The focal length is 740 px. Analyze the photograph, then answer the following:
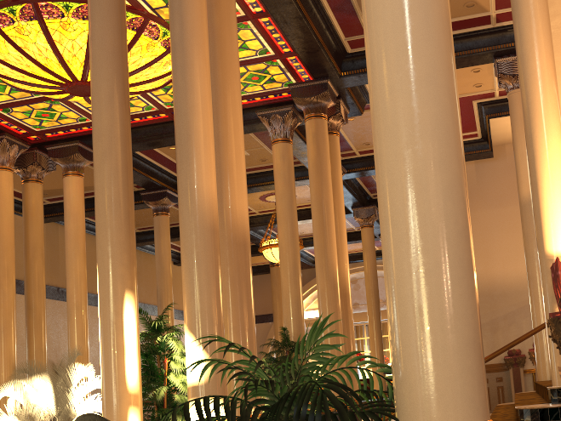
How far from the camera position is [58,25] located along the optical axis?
9.95 metres

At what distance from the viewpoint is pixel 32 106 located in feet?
42.9

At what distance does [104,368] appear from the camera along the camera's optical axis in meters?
6.75

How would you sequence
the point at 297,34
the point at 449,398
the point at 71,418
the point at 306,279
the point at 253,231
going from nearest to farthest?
the point at 449,398
the point at 297,34
the point at 71,418
the point at 253,231
the point at 306,279

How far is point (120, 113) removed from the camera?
732cm

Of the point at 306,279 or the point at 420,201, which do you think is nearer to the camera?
the point at 420,201

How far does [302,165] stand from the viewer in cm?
1696

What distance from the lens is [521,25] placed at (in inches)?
280

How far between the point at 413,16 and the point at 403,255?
908 millimetres

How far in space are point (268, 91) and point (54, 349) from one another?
9.77 m

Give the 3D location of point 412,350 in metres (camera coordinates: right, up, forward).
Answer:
(0.48, -0.50, 2.58)

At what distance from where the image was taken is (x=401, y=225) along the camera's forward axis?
8.85ft

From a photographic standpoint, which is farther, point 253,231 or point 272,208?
point 253,231

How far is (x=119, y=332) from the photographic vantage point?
6784 mm

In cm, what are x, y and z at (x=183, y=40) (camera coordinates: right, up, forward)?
(-88, 154, 719)

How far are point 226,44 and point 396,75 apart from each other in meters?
5.44

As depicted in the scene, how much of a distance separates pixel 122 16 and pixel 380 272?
71.4 feet

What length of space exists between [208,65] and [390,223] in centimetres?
486

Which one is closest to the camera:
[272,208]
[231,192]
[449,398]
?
[449,398]

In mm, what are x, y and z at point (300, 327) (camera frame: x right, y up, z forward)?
(355, -1916, 12102)

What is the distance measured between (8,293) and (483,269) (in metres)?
9.68

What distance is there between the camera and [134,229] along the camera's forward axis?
7158 mm
